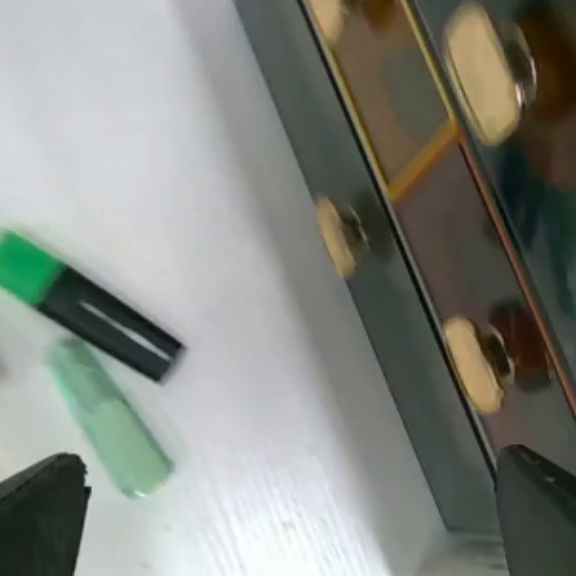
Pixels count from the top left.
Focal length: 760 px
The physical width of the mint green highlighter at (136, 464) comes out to 2.4 cm.
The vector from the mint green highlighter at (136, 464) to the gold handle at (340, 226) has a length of 15.0 cm.
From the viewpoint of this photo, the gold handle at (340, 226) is 36.4 cm away.
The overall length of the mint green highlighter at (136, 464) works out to 8.4 cm.
